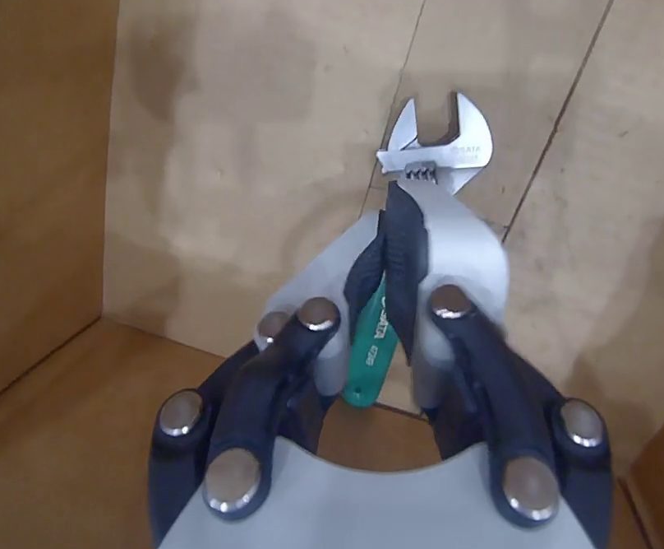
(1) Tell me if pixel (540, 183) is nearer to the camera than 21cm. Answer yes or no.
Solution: yes
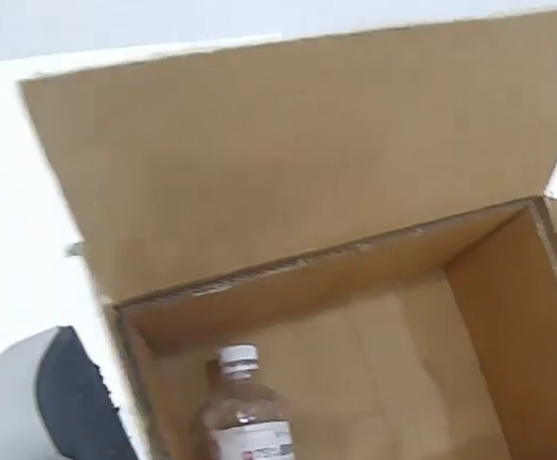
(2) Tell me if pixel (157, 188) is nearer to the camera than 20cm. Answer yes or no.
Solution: no
